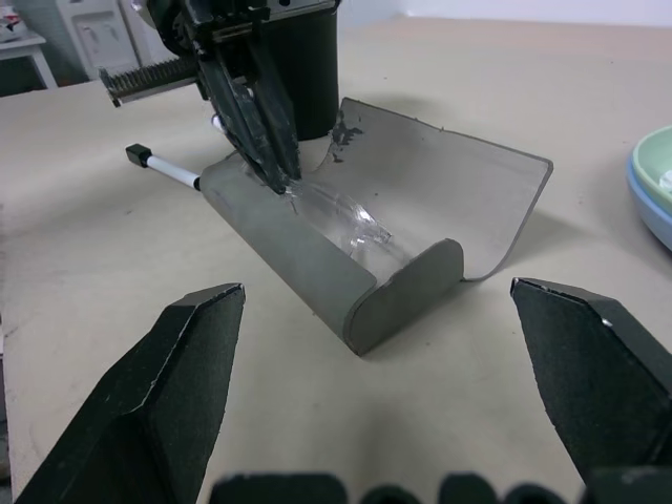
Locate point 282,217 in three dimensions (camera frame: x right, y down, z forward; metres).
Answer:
(-0.020, -0.014, 0.174)

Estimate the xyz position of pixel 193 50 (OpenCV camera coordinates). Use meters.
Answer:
(-0.063, -0.093, 0.189)

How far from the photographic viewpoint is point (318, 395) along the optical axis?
132 millimetres

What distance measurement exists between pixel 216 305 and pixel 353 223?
0.12 m

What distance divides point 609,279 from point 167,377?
0.546 ft

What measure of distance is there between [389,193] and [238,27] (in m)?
0.11

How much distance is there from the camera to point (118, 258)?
0.679 feet

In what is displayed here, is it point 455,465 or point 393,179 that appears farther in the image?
point 393,179

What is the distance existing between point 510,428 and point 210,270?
13.7cm

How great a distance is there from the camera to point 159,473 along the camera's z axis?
63 mm

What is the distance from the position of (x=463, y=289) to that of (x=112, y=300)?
0.15 meters

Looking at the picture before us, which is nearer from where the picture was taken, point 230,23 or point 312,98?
point 230,23

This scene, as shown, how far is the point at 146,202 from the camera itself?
0.25 metres

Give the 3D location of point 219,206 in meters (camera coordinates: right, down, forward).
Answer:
(-0.055, -0.023, 0.206)

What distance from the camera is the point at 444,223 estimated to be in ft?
0.64

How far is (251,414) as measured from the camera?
127mm

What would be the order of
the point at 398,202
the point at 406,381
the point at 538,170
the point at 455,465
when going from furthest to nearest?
the point at 398,202
the point at 538,170
the point at 406,381
the point at 455,465

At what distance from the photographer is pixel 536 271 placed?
0.552 feet

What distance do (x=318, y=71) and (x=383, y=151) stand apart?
9.4 centimetres

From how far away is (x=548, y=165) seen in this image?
0.17 metres

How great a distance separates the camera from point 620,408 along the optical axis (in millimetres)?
66

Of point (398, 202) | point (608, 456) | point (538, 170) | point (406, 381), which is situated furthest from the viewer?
point (398, 202)

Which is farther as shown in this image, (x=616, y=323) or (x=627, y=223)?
(x=627, y=223)
